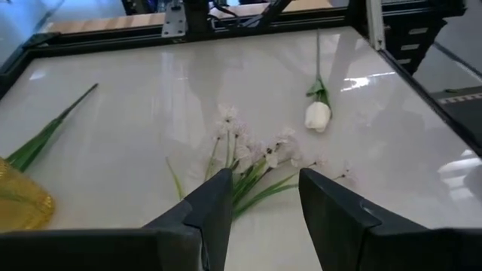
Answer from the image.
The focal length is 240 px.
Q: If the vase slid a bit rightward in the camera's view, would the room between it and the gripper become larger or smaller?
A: smaller
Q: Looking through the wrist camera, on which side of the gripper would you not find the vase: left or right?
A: right
